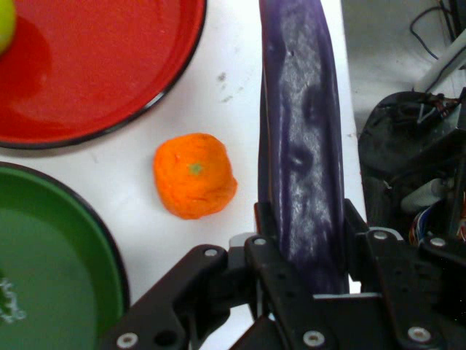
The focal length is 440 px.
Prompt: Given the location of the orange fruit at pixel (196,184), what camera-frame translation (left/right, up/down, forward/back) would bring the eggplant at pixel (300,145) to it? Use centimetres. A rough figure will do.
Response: 5 to the left; 2 down; 11 forward

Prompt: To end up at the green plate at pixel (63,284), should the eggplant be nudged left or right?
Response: left

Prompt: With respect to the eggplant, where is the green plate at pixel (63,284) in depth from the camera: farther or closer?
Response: farther

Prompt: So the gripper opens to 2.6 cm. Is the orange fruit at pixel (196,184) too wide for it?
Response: yes

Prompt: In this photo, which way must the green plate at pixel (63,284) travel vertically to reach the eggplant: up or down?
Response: up

